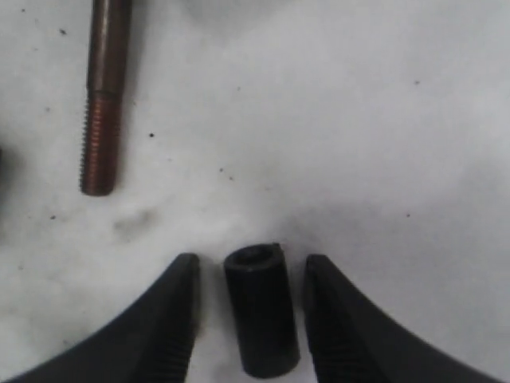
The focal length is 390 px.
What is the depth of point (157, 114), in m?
0.117
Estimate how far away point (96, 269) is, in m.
0.122
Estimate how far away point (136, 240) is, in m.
0.122
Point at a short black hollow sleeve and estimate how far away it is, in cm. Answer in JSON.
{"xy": [261, 311], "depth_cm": 10.8}
